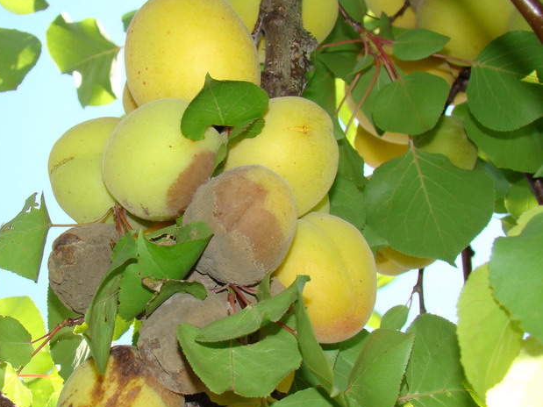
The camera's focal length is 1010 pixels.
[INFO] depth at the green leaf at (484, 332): 32.2 cm.
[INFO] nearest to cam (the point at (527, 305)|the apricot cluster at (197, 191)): The point at (527, 305).
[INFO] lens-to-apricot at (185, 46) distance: 38.3 cm.
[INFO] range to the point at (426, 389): 38.9 cm.
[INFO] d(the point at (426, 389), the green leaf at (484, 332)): 7.3 cm.
